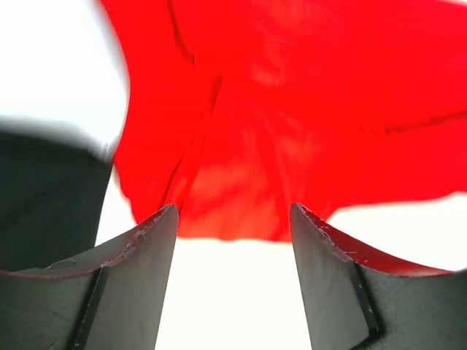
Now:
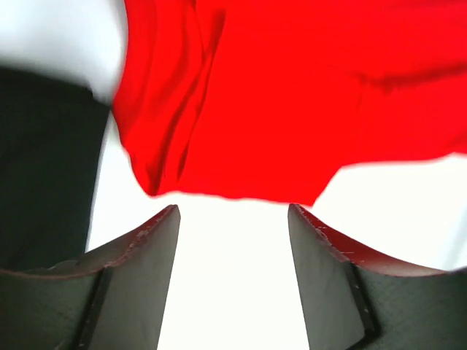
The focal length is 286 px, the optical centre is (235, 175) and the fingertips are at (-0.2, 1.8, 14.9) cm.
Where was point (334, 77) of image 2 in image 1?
[331, 126]
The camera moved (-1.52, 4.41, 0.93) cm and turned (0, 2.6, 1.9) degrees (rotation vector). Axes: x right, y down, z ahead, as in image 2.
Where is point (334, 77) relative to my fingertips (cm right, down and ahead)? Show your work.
In image 1: (331, 126)
Lens distortion: small
Corrected for the turn = (331, 126) rotated by (0, -2.6, -1.9) degrees = (315, 124)
Disparity in y = 124 - 77 = 47 px
Pixels from centre = 124 - 175 = -51 px
Depth = (focal length * move down - pixels from centre * move ahead) / disparity = (286 * 4.41 - (-51) * 0.93) / 47 = (1261.26 - (-47.43)) / 47 = 1308.69 / 47 = 27.8 cm
Right of the camera = (x - centre x) * depth / focal length = (334 - 235) * 27.8 / 286 = 9.6 cm
Down from the camera = (y - centre y) * depth / focal length = (77 - 175) * 27.8 / 286 = -9.5 cm
Offset = (right, down, depth) - fingertips = (9.6, -9.5, 27.8) - (-0.2, 1.8, 14.9) = (9.8, -11.3, 12.9) cm
Between the fingers? no
